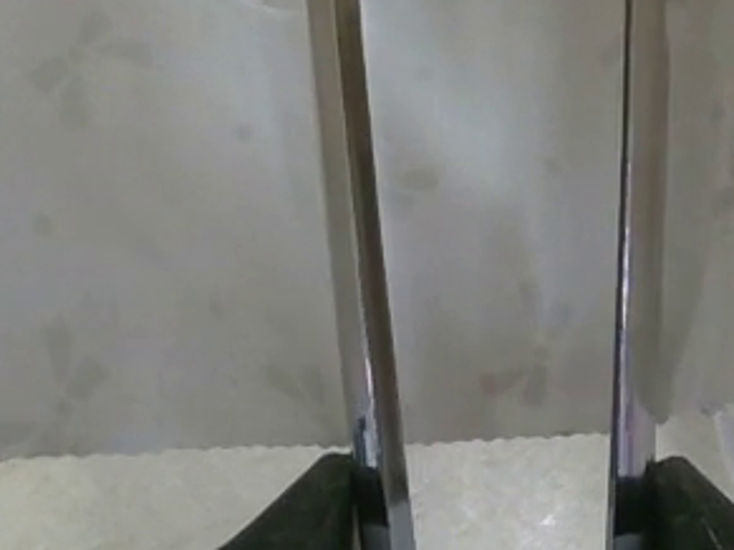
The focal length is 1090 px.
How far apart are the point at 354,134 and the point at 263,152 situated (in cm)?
1.8

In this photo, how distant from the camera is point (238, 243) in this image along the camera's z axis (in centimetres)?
21.7

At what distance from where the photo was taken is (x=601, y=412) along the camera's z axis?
0.209 metres

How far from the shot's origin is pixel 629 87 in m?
0.197

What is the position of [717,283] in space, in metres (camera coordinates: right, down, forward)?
(0.066, 0.002, 0.197)

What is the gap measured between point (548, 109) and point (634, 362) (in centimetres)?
5.0

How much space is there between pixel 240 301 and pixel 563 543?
0.081m

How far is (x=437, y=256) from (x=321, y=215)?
0.92 inches

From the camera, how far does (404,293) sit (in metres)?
0.214

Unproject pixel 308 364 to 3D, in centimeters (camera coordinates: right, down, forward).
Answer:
(-1.1, 1.8, 22.0)

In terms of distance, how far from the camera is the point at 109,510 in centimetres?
24.6

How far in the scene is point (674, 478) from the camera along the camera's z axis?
122 millimetres

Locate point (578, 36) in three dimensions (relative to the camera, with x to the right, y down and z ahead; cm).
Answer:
(3.9, -4.3, 19.8)

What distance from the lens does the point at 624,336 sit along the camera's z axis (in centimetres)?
20.4

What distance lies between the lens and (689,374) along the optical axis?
0.202 metres

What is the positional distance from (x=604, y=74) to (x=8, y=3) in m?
0.112

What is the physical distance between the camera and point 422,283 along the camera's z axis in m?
0.213
